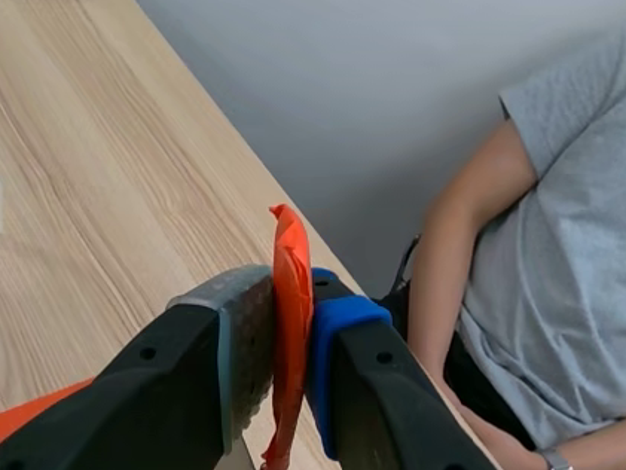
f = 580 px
Q1. What's the distance to pixel 21,400 from the camera position, in millimeters?
A1. 389 mm

Q2. Pick the nearer of pixel 357,180 and pixel 24,79.
A2. pixel 24,79

Q3. By how much does the camera's distance to pixel 568,139 exceed its distance to pixel 390,433, in millimeters?
A3. 687 mm

Q4. If you stretched a string from pixel 24,79 straight to pixel 21,400, how long would it be, in millimeters?
A4. 348 mm

Q5. Work out how far pixel 390,433 is from pixel 357,180. Measure in millimeters.
A5. 1003 mm

